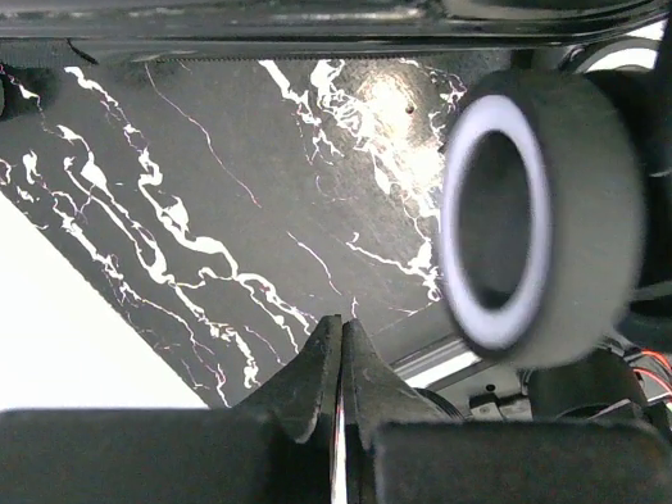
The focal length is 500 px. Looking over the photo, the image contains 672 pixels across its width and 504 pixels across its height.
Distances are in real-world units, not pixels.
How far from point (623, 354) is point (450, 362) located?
10.6cm

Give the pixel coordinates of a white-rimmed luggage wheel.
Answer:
(536,216)

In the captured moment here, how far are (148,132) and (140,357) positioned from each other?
0.183m

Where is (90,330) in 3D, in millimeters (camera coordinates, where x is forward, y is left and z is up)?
(396, 194, -62)

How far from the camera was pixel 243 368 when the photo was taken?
0.378 metres

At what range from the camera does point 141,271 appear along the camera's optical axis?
360mm

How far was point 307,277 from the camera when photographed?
0.331 m

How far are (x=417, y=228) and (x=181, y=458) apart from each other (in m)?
0.276

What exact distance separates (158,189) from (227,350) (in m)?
0.128

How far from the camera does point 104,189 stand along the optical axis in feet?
1.108

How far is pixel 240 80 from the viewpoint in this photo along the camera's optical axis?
11.26 inches

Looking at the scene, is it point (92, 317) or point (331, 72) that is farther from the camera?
point (92, 317)

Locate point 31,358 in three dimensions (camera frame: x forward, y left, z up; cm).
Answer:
(41.7, 25.4, -8.9)

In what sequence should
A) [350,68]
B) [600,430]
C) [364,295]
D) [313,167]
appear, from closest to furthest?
[600,430]
[350,68]
[313,167]
[364,295]

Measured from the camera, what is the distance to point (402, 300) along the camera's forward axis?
0.322 meters

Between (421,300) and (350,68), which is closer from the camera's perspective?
(350,68)

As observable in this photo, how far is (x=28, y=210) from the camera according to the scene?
360 mm

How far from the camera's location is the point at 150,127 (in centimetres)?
31.1
